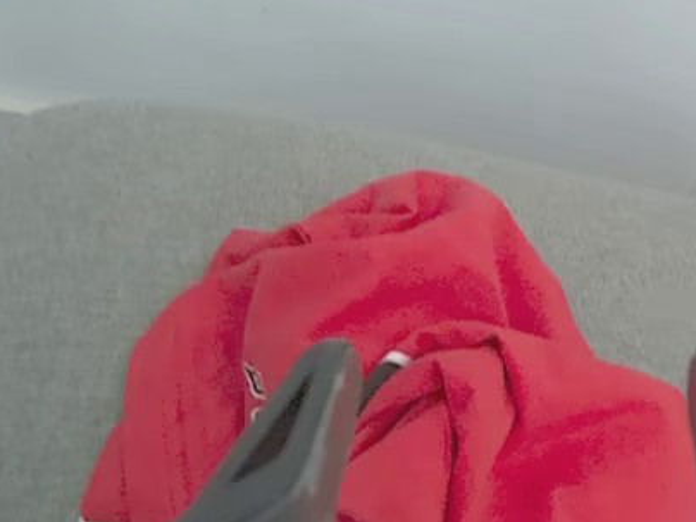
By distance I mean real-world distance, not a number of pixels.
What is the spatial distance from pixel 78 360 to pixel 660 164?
0.50 metres

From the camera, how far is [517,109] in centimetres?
62.9

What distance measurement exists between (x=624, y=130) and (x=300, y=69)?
0.24m

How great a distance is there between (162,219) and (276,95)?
0.32 meters

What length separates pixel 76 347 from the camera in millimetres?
315

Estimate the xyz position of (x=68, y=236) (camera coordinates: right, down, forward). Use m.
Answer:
(-0.102, -0.008, 0.344)

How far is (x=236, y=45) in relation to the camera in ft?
2.00

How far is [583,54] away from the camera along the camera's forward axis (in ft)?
1.89

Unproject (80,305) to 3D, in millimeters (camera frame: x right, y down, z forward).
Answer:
(-93, 17, 324)

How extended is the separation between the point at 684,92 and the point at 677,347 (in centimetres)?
33.2

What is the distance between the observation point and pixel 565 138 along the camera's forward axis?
64.8cm

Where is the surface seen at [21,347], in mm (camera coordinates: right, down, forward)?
(-110, 30, 316)

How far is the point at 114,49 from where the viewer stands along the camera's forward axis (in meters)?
0.62

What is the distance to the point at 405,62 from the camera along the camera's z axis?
1.984 ft

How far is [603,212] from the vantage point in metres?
0.37

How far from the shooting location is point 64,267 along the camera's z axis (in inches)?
13.18
